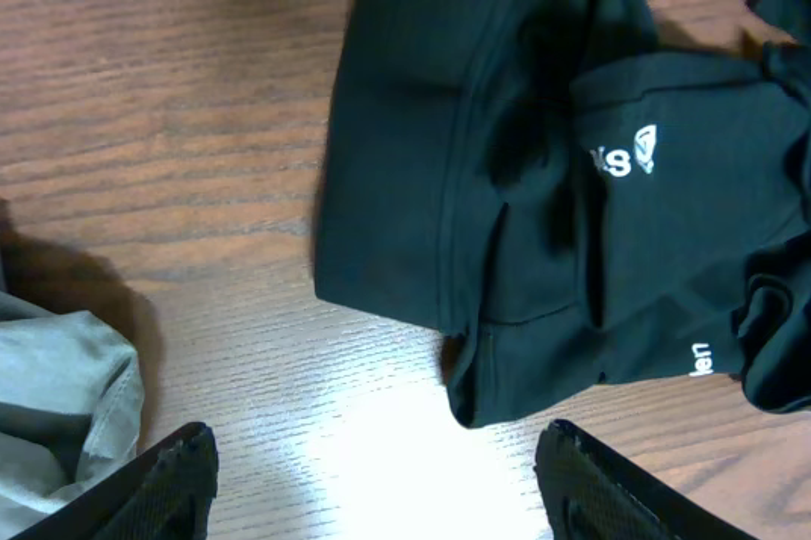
the logo at pixel (699, 348) lateral side	Right.
fingertips to the logo at pixel (699, 348) along approach axis	15 centimeters.
